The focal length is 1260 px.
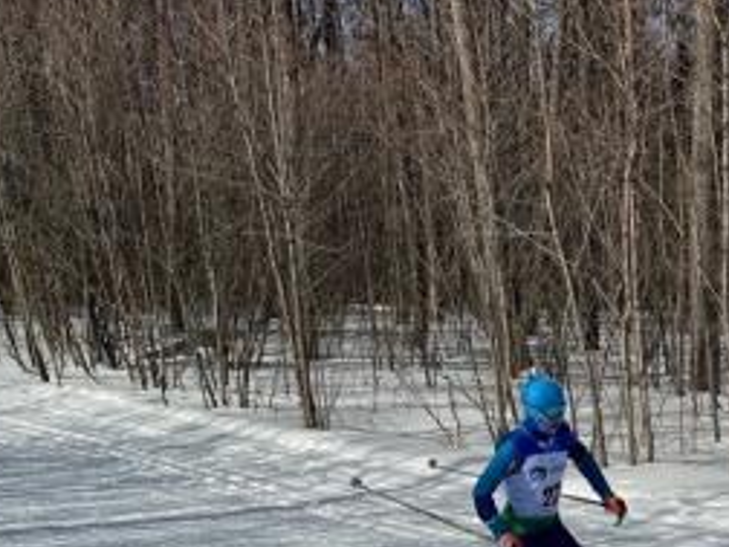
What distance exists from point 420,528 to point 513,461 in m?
3.53

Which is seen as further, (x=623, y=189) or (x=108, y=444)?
(x=108, y=444)

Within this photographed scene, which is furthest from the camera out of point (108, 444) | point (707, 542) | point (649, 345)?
point (649, 345)

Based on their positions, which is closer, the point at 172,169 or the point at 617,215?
the point at 617,215

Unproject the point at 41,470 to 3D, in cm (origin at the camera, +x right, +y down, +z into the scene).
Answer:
(-306, 187, 1204)

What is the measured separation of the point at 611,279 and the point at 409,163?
9.32m

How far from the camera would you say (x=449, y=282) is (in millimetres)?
21358

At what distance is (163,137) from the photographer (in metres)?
18.1

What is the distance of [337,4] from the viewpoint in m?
27.4

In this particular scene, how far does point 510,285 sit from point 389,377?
576 cm

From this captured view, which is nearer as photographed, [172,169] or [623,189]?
[623,189]

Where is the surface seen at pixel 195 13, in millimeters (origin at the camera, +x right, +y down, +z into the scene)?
(-2119, -3261, 16299)

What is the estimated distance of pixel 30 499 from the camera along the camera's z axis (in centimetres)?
1045

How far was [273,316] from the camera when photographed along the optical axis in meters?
20.5

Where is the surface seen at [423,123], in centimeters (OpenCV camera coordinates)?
(68, -169, 1447)

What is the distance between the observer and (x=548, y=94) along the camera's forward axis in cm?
1175

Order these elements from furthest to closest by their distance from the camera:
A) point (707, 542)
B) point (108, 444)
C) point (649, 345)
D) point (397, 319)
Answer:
point (397, 319)
point (649, 345)
point (108, 444)
point (707, 542)

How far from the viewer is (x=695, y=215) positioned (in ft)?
41.3

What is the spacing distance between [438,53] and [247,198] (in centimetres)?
477

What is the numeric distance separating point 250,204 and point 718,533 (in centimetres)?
1008

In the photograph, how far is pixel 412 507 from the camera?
9725 mm

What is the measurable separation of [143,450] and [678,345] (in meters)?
6.90

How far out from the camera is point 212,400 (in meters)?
16.8
